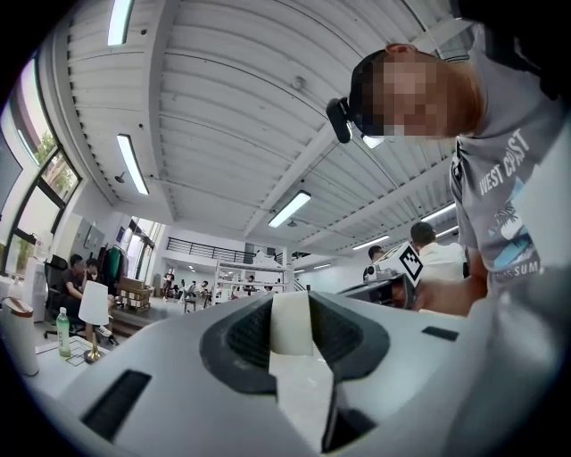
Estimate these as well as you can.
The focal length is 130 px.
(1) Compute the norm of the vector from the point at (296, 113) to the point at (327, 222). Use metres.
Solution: Around 2.763 metres.
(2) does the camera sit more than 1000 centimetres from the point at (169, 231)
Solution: no
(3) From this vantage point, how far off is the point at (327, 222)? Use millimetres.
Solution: Estimated at 3539 millimetres.
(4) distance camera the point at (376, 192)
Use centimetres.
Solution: The camera is 234.7 centimetres from the point at (376, 192).
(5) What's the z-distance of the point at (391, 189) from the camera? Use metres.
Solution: Estimated at 2.242 metres.
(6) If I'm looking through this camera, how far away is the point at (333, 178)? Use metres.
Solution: 2.074 metres.
